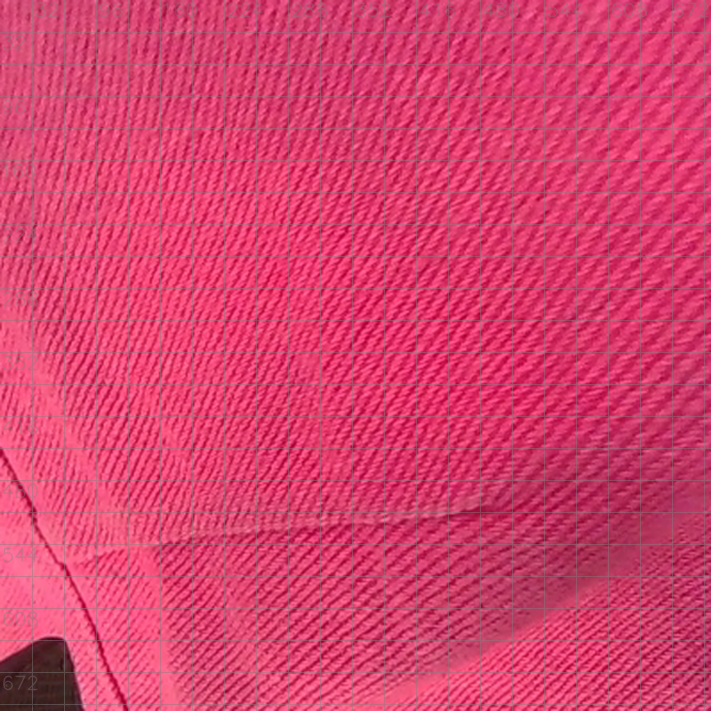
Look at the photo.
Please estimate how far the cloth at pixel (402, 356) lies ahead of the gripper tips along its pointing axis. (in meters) 0.007 meters.
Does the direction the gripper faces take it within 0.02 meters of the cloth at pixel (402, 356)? Nope.
